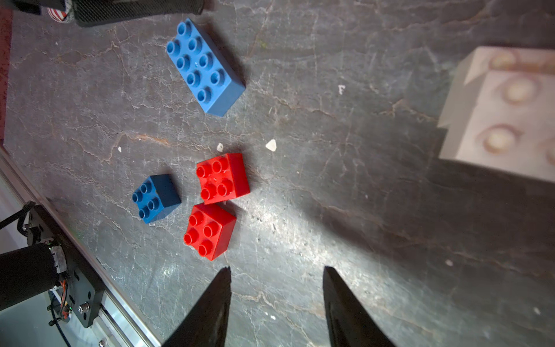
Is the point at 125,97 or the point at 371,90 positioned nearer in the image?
the point at 371,90

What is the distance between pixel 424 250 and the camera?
0.114 meters

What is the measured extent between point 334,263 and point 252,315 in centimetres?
8.6

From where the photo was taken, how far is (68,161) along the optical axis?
0.896 feet

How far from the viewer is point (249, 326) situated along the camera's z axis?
167mm

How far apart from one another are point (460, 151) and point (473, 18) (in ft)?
0.249

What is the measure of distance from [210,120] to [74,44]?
23.9cm

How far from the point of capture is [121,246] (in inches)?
9.23

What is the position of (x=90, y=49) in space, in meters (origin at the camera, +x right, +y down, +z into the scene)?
(-0.222, -0.136, 0.234)

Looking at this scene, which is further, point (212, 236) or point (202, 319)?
point (212, 236)

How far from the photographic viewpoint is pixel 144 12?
0.132m

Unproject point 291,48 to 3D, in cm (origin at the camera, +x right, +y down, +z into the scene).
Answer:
(1.2, -8.0, 13.7)

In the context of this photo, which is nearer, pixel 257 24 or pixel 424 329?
pixel 424 329

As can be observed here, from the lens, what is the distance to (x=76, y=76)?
0.250 m

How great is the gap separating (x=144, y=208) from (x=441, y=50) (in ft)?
0.794

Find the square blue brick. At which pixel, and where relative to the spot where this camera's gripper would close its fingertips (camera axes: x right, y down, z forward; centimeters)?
(156, 198), offset (-10.6, -2.7, 8.0)

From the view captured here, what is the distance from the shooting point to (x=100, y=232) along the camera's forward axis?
0.825 feet

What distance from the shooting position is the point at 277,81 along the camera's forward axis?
0.143 m
